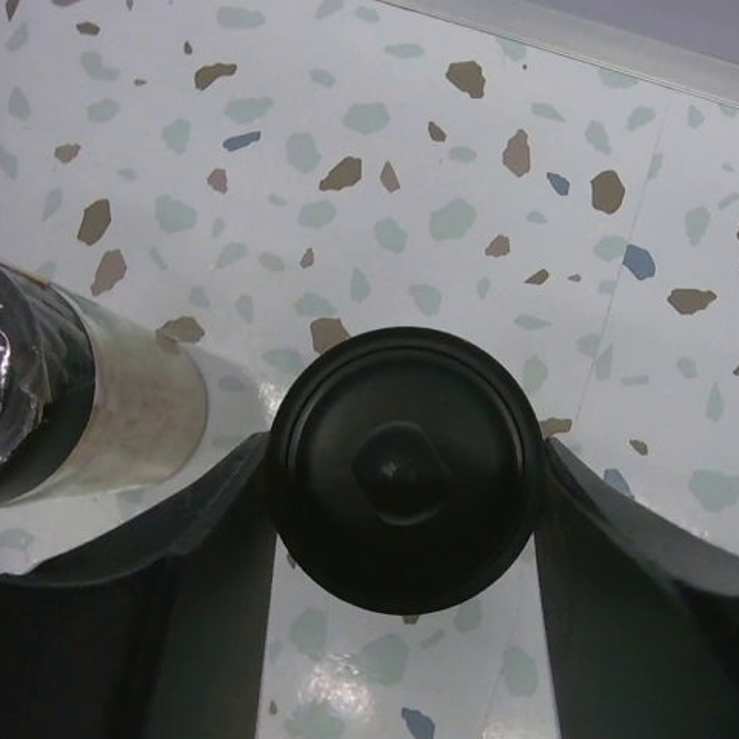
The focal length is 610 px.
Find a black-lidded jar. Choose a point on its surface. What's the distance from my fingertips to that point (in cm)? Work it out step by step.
Where the fingertips would meet: at (406, 451), depth: about 14.9 cm
Black-lidded jar: at (405, 467), depth: about 12.0 cm
Ahead = object depth - fingertip depth = 12.0 - 14.9 = -2.9 cm
Right of the fingertips: about 0.0 cm
Down from the fingertips: about 0.0 cm
Total distance = sqrt(ahead^2 + right^2 + down^2) = sqrt((-2.9)^2 + 0.0^2 + 0.0^2) = 2.9 cm
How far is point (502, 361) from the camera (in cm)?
24.3
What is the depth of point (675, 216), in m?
0.252
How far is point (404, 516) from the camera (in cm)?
12.2
